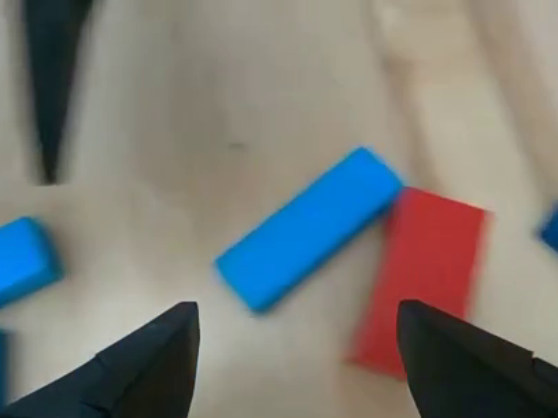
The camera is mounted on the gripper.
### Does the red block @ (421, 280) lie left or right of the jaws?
right

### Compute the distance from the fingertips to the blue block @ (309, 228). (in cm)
6.1

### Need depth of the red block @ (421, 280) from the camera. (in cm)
14.1

